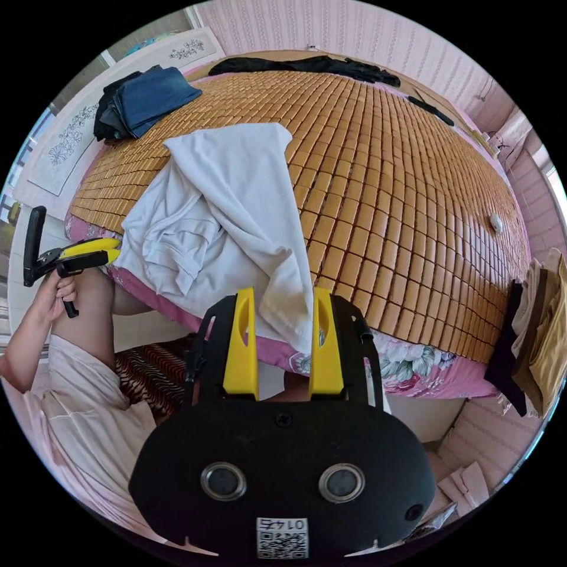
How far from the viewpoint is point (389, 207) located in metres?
0.22

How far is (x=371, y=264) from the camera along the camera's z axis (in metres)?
0.21

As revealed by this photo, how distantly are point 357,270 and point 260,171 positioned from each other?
0.20 metres

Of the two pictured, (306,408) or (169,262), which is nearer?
(306,408)

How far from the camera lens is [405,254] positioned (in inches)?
8.25

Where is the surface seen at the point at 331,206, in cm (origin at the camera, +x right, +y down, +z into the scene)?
(6.9, -12.0, 22.3)

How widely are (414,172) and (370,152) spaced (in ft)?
0.33

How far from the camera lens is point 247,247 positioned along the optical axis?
20.7cm

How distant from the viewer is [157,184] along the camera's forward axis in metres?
0.23

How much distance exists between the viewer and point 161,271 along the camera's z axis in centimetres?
21.5

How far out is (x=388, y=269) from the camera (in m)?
0.21

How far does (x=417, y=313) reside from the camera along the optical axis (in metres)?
0.20

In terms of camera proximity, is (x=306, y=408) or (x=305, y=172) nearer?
(x=306, y=408)

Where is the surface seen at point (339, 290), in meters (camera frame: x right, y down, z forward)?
(0.071, 0.004, 0.210)

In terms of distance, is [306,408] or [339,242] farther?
[339,242]

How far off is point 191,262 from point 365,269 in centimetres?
23.8

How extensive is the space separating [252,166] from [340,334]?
0.26m

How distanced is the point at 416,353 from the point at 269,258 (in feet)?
0.87

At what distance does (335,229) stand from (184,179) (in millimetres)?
257

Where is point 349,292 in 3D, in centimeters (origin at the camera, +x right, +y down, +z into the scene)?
(8.5, 0.6, 20.9)

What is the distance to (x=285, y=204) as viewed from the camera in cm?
21.5
